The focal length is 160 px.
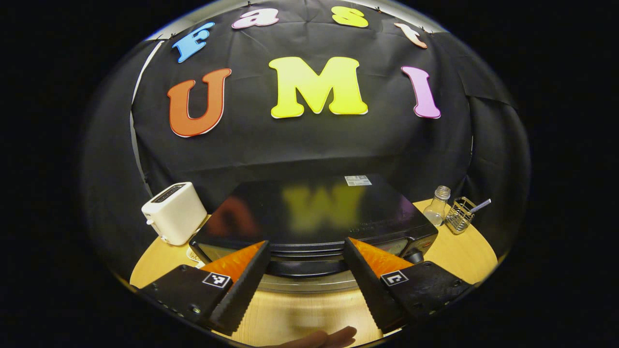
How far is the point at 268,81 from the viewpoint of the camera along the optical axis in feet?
1.440

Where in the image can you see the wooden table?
(300,314)

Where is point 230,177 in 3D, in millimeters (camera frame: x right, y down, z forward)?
(-300, 5, 547)

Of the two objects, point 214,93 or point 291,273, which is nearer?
point 291,273

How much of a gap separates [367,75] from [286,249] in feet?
2.034

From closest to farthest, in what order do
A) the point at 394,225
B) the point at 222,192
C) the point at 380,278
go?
the point at 380,278 < the point at 394,225 < the point at 222,192

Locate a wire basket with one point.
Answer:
(459, 215)

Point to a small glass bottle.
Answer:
(438, 205)

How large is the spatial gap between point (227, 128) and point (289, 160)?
270 mm

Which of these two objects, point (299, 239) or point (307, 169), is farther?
point (307, 169)

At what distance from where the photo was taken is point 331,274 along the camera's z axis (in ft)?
0.462

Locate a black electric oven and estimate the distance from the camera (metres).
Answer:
(309,212), 0.215 metres

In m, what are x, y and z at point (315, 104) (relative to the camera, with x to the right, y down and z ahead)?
(0.023, -0.279, 0.473)

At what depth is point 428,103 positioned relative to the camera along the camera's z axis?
422 mm

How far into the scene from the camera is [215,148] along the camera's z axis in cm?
49.7

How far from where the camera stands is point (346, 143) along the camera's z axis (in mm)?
518

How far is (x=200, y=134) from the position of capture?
469 mm

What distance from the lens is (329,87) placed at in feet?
1.476

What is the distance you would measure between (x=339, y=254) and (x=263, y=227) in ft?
0.335

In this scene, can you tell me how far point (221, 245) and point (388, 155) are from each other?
0.581 metres

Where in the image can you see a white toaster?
[174, 218]

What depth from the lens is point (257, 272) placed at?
96 mm
